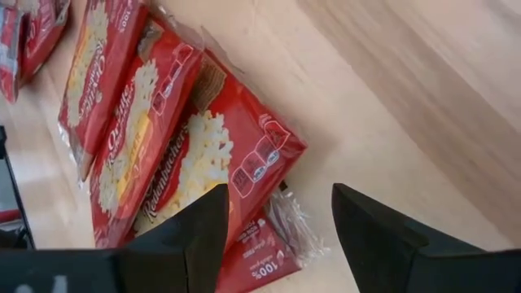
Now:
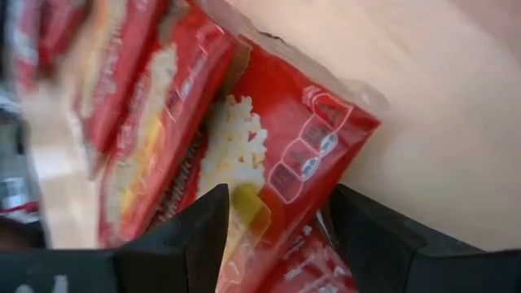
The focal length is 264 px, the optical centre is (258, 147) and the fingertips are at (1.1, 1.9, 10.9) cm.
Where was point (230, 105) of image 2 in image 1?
[208, 119]
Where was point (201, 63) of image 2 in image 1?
[178, 72]
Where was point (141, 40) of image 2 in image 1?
[123, 56]
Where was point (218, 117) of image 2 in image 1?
[198, 125]
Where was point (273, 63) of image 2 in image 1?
[241, 90]
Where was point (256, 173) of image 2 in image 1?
[222, 174]
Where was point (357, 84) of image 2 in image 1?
[293, 118]
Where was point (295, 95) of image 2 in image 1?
[254, 118]
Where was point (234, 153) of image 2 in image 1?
[208, 156]
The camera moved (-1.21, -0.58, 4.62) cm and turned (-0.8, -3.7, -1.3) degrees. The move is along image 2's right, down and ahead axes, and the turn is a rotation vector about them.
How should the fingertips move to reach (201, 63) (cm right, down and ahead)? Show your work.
Match in image 1: (178, 72)
Lens distortion: small
Corrected for the turn = (178, 72) rotated by (0.8, 3.7, 1.3) degrees = (198, 68)
Parallax in y = 68 - 63 = 5 px, too small to triangulate
Depth by eye ≈ 11.8 cm
Right of the camera = (x - centre x) · depth / focal length = (201 - 258) · 11.8 / 264 = -2.5 cm
Down from the camera = (y - centre y) · depth / focal length = (63 - 147) · 11.8 / 264 = -3.8 cm
Offset = (right, down, depth) - fingertips = (-2.5, -3.8, 11.8) - (1.1, 1.9, 10.9) = (-3.6, -5.7, 0.9) cm
Is that point where the fingertips would close? no
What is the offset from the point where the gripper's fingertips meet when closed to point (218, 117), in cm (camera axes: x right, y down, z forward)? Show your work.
Match in image 1: (198, 125)
Lens distortion: small
Corrected for the turn = (198, 125) rotated by (0.8, 3.7, 1.3) degrees = (216, 120)
Parallax in y = 120 - 117 = 3 px, too small to triangulate
Depth by eye ≈ 12.5 cm
Right of the camera = (x - centre x) · depth / focal length = (218 - 258) · 12.5 / 264 = -1.9 cm
Down from the camera = (y - centre y) · depth / focal length = (117 - 147) · 12.5 / 264 = -1.4 cm
Offset = (right, down, depth) - fingertips = (-1.9, -1.4, 12.5) - (1.1, 1.9, 10.9) = (-3.0, -3.3, 1.6) cm
Is that point where the fingertips would close? no
